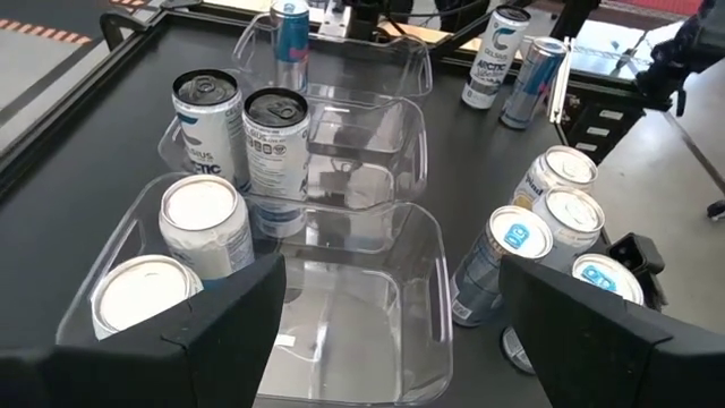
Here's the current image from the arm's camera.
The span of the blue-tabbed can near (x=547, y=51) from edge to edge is 0.050 meters.
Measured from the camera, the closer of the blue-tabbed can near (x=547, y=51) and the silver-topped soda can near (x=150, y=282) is the silver-topped soda can.
